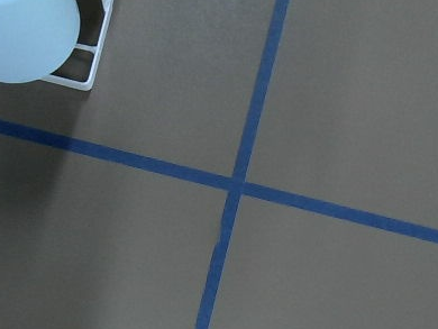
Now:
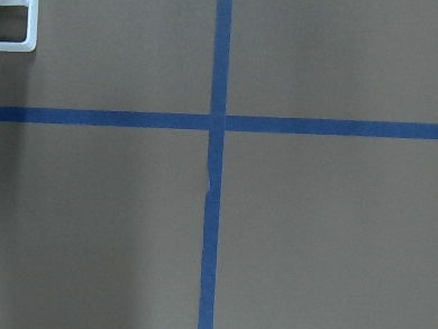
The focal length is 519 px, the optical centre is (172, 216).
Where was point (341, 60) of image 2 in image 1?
[348, 155]
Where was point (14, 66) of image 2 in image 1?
[68, 100]
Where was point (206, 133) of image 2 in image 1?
[225, 192]
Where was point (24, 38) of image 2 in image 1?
[85, 79]
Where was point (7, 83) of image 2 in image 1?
[59, 113]
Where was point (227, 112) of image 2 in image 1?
[246, 179]
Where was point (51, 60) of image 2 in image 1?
[102, 101]
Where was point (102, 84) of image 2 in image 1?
[143, 132]
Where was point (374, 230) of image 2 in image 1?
[351, 303]
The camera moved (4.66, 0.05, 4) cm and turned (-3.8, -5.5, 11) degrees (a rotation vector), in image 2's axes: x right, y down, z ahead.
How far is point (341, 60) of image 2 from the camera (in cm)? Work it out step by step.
In image 1: (348, 155)
Lens distortion: small
Corrected for the turn = (348, 155) rotated by (3.8, 5.5, -11) degrees = (389, 78)
Shift in x = 389 − 341 = 48 px
Pixels from centre = 389 − 172 = 217 px
Depth = (focal length × move right − pixels from centre × move ahead) ÷ shift = (519 × 4.66 − 217 × 4) ÷ 48 = (2418.54 − 868) ÷ 48 = 1550.54 ÷ 48 = 32.3 cm
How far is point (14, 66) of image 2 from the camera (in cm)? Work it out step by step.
In image 1: (68, 100)
Lens distortion: small
Corrected for the turn = (68, 100) rotated by (3.8, 5.5, -11) degrees = (94, 83)
Shift in x = 94 − 14 = 80 px
Pixels from centre = 94 − 172 = -78 px
Depth = (focal length × move right − pixels from centre × move ahead) ÷ shift = (519 × 4.66 − (-78) × 4) ÷ 80 = (2418.54 − (-312)) ÷ 80 = 2730.54 ÷ 80 = 34.1 cm
